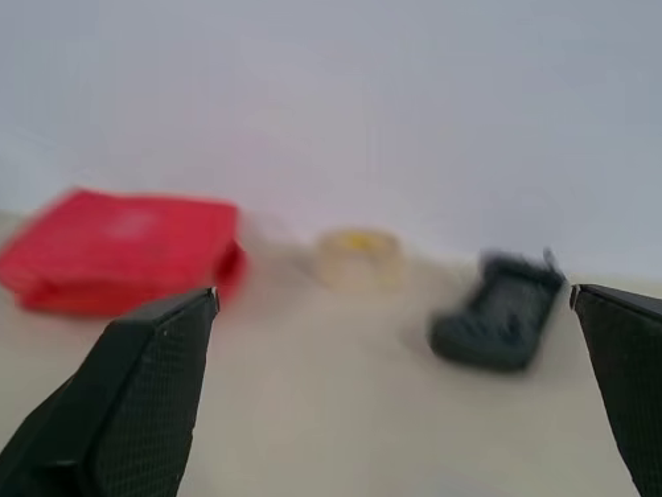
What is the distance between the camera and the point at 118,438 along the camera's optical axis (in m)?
0.061

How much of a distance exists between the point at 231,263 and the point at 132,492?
525mm

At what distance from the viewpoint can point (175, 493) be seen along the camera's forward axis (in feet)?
0.255

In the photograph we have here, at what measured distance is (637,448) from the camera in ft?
0.258

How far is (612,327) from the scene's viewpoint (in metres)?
0.087

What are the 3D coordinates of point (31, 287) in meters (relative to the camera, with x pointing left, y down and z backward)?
(0.297, 0.039, -0.521)

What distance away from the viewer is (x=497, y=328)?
1.571ft

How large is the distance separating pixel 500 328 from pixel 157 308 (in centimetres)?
43.8

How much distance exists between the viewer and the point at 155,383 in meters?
0.071

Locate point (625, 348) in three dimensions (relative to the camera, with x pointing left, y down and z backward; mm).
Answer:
(-48, 16, -83)

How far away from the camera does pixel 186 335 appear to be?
0.276ft

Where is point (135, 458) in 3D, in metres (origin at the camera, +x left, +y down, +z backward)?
(0.025, 0.026, -0.065)

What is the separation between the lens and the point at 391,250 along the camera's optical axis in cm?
61.4

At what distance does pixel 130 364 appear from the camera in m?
0.067
